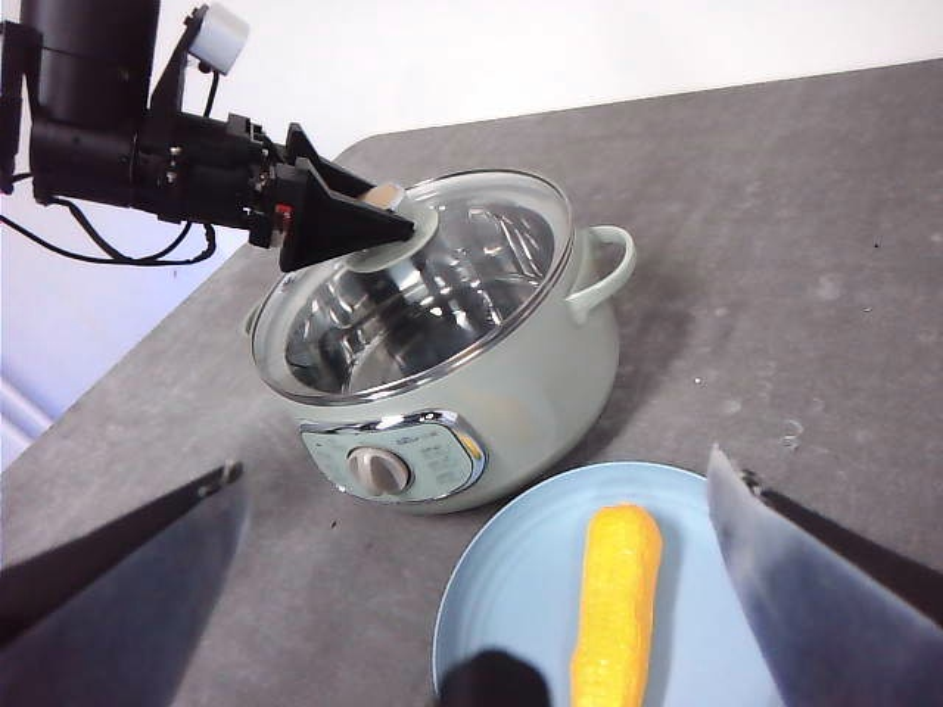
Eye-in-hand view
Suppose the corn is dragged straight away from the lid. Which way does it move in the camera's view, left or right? right
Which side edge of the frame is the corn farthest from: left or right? left
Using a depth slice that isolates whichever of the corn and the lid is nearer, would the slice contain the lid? no
